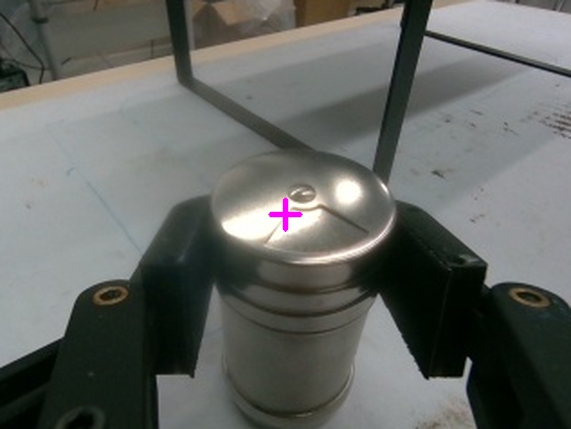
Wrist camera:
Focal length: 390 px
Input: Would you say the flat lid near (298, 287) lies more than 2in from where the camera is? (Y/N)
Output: Y
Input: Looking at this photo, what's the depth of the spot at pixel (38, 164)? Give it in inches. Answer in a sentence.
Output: The spot at pixel (38, 164) sits about 8.9in away.
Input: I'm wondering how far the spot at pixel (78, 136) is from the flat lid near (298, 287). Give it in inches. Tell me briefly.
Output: Close to 9.6in.
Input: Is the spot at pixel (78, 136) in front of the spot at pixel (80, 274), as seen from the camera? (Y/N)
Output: N
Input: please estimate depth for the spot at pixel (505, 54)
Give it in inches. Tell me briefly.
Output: About 16.3in from the camera.
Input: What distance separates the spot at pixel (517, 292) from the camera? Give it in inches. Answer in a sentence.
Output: It's roughly 2.8in from the lens.
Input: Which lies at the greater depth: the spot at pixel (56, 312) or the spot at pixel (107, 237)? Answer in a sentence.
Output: The farther one is the spot at pixel (107, 237).
